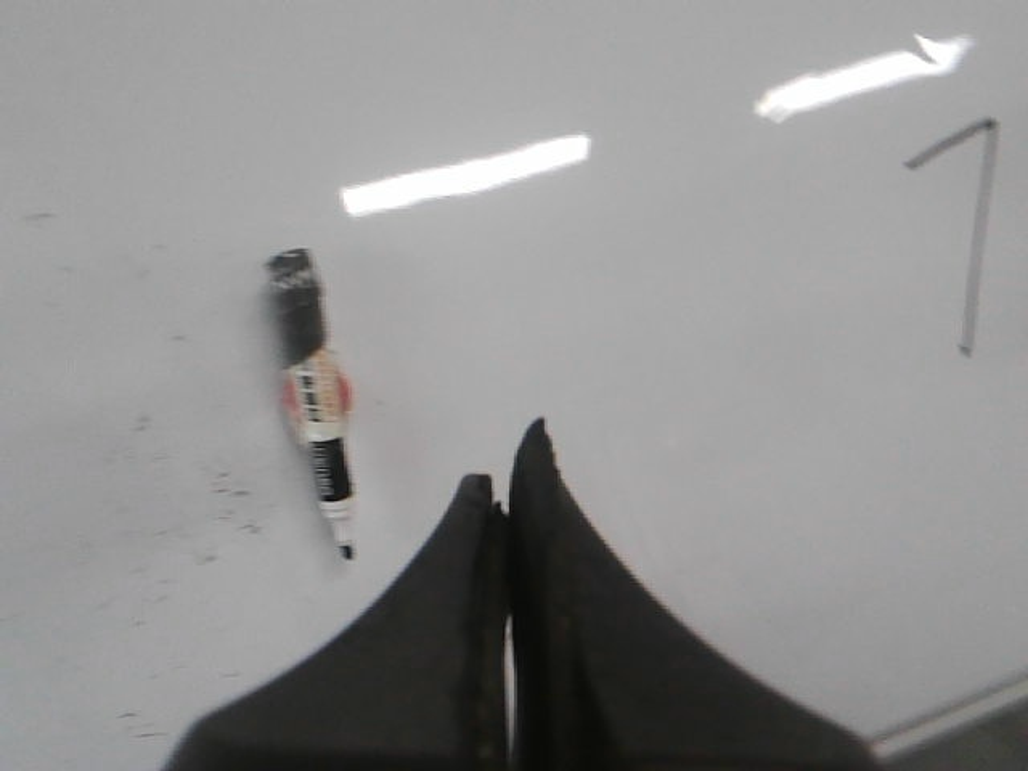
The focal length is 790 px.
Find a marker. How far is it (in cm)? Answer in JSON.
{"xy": [315, 392], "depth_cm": 33.5}
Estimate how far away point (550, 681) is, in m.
0.08
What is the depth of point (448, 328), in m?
0.37
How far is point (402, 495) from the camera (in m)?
0.38
